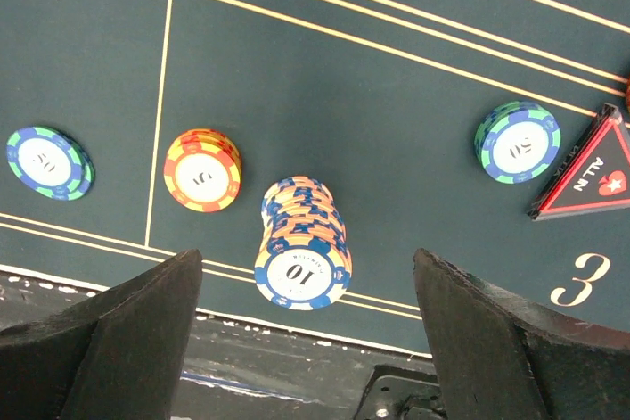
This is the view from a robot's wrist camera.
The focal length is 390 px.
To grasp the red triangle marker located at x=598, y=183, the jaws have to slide right.
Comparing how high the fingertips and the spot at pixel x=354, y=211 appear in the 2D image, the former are lower.
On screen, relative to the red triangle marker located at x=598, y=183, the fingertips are lower.
